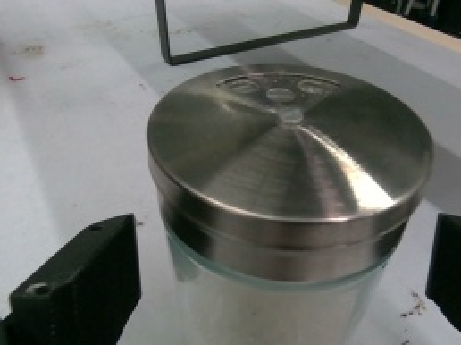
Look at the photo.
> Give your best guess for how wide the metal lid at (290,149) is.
4.3 cm.
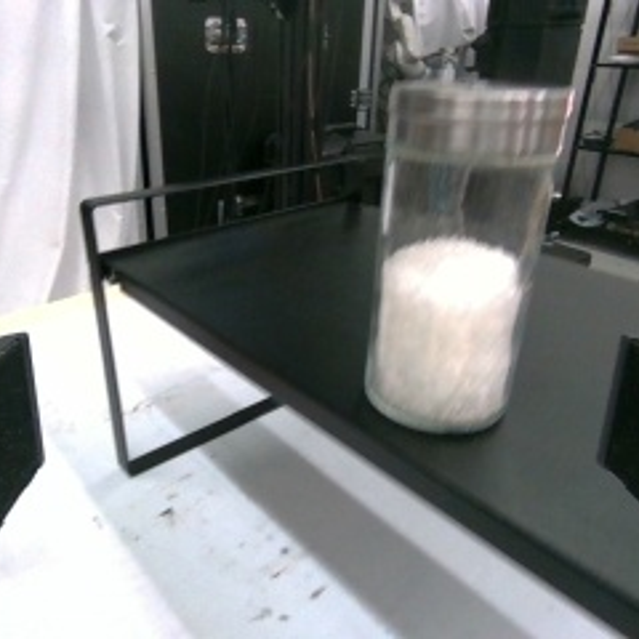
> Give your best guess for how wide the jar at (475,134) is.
4.3 cm.
